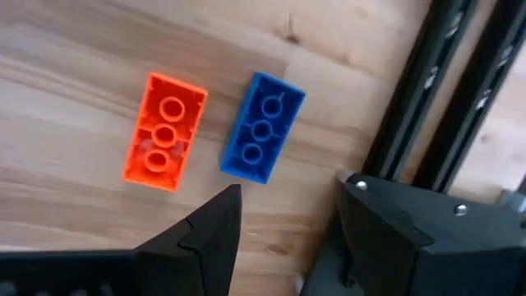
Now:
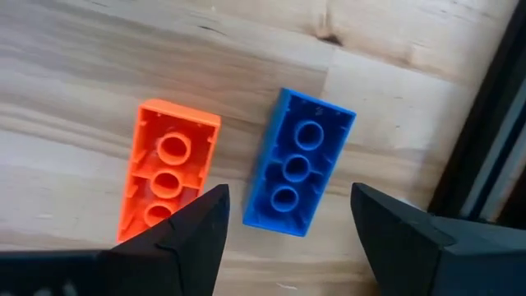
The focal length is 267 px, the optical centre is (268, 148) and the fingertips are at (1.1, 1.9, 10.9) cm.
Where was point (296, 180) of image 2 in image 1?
[261, 140]
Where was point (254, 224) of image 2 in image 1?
[229, 171]
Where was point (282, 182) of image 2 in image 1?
[250, 141]
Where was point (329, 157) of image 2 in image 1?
[286, 124]
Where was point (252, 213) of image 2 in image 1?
[227, 163]
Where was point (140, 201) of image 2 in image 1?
[143, 148]
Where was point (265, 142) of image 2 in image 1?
[239, 111]
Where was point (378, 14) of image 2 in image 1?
[327, 24]
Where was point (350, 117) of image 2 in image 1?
[302, 95]
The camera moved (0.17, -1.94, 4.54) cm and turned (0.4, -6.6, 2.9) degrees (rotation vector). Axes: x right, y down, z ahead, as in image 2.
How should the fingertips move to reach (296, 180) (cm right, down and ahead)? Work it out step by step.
Same point in image 1: (261, 140)
Lens distortion: small
Without the rotation = (261, 140) rotated by (-0.4, 6.6, -2.9) degrees = (291, 141)
Disparity in y = 141 - 180 = -39 px
Pixels from centre = 141 - 148 = -7 px
Depth = (focal length * move down - pixels from centre * move ahead) / disparity = (267 * (-1.94) - (-7) * 4.54) / (-39) = (-517.98 - (-31.78)) / (-39) = -486.2 / (-39) = 12.5 cm
Right of the camera = (x - centre x) * depth / focal length = (296 - 268) * 12.5 / 267 = 1.3 cm
Down from the camera = (y - centre y) * depth / focal length = (180 - 148) * 12.5 / 267 = 1.5 cm
From the fingertips = (right, down, depth) - fingertips = (1.3, 1.5, 12.5) - (1.1, 1.9, 10.9) = (0.2, -0.4, 1.6) cm
Is that point where the fingertips would close? no
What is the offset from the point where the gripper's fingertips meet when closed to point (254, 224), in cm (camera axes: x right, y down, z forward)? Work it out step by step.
Same point in image 1: (229, 171)
Lens distortion: small
Without the rotation = (229, 171) rotated by (-0.4, 6.6, -2.9) degrees = (261, 174)
Disparity in y = 174 - 224 = -50 px
Pixels from centre = 174 - 148 = 26 px
Depth = (focal length * move down - pixels from centre * move ahead) / disparity = (267 * (-1.94) - 26 * 4.54) / (-50) = (-517.98 - 118.04) / (-50) = -636.02 / (-50) = 12.7 cm
Right of the camera = (x - centre x) * depth / focal length = (254 - 268) * 12.7 / 267 = -0.7 cm
Down from the camera = (y - centre y) * depth / focal length = (224 - 148) * 12.7 / 267 = 3.6 cm
From the fingertips = (right, down, depth) - fingertips = (-0.7, 3.6, 12.7) - (1.1, 1.9, 10.9) = (-1.8, 1.7, 1.8) cm
Is that point where the fingertips would close? no
